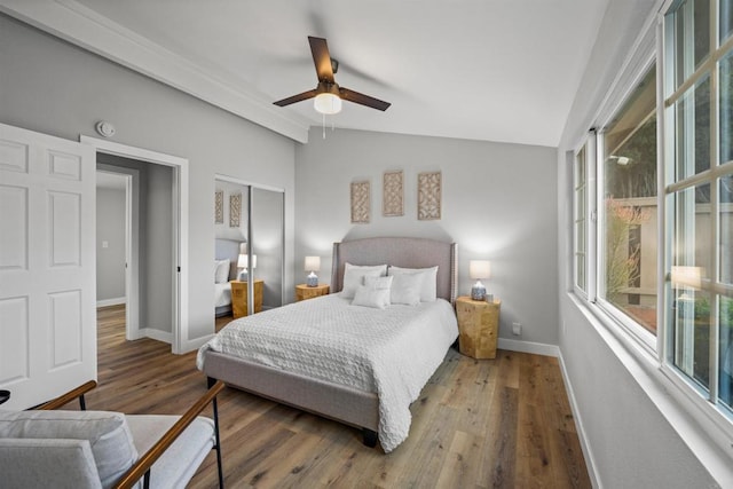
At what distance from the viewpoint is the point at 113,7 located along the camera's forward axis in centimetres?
239

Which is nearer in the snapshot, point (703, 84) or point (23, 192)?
point (703, 84)

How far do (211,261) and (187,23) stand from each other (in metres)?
2.45

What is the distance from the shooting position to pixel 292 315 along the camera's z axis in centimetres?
291

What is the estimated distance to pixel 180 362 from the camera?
339cm

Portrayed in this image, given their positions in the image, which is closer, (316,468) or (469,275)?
(316,468)

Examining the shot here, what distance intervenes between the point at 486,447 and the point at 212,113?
4.33 meters

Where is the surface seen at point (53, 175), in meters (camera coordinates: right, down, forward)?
(-2.48, -0.54, 2.50)

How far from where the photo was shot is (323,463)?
1.87 meters

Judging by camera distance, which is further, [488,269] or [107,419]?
[488,269]

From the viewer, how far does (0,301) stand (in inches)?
88.2

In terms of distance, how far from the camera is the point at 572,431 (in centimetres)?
215

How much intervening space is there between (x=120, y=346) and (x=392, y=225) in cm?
377

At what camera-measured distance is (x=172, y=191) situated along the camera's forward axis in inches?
143

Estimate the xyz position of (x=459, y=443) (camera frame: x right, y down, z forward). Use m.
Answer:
(0.60, 1.29, 2.04)

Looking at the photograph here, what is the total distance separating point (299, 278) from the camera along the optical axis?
5.23 m

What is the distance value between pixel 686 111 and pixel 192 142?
4083 millimetres

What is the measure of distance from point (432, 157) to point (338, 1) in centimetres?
252

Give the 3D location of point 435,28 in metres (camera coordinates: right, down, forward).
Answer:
(0.41, -1.28, 1.86)

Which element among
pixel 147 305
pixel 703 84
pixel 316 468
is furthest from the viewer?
pixel 147 305

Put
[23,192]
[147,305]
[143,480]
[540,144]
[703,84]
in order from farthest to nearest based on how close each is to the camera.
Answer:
[147,305] > [540,144] > [23,192] > [143,480] > [703,84]

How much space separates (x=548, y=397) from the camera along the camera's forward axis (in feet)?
8.57

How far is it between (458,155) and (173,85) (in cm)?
327
